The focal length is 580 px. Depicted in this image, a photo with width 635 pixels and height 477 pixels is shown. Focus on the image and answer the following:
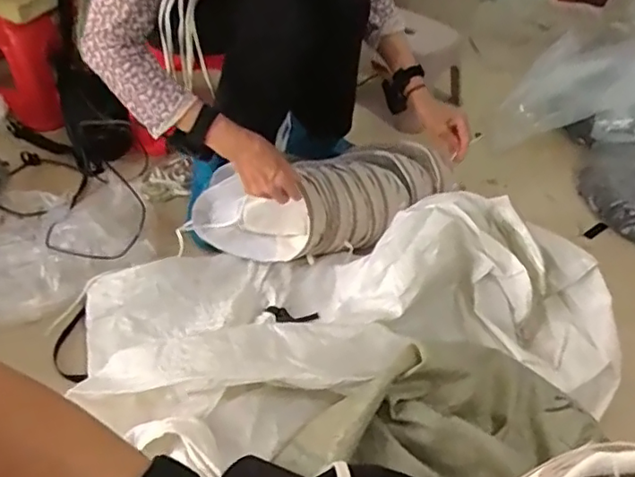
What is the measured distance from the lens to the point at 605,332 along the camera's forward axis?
872 millimetres

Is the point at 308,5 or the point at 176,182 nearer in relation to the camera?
the point at 308,5

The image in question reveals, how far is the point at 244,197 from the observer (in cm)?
106.4

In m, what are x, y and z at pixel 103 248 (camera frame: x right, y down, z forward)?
(-0.397, 0.019, 1.079)

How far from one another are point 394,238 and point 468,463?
398 mm

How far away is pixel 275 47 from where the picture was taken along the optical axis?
100.5cm

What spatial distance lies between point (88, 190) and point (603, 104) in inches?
43.37

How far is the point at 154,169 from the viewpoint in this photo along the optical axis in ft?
4.168

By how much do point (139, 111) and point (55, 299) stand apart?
0.342 metres

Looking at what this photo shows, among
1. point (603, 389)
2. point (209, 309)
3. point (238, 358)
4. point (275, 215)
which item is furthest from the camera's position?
point (275, 215)

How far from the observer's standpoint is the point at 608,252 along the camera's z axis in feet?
3.786

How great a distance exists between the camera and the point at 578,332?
916 mm

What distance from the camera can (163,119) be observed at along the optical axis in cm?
87.3

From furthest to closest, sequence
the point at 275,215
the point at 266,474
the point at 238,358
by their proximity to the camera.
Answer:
the point at 275,215
the point at 238,358
the point at 266,474

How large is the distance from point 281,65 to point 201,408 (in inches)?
24.11

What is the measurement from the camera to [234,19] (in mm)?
955

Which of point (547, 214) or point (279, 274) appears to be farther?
point (547, 214)

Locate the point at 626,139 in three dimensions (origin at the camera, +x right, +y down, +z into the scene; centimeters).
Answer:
(65.2, -20.9, 123.1)

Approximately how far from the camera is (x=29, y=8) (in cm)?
131.9

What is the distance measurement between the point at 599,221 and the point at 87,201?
41.12 inches

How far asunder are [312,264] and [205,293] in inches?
7.68

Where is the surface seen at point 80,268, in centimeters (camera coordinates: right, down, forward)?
(-41.2, 5.2, 101.0)

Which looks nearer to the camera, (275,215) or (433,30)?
(275,215)
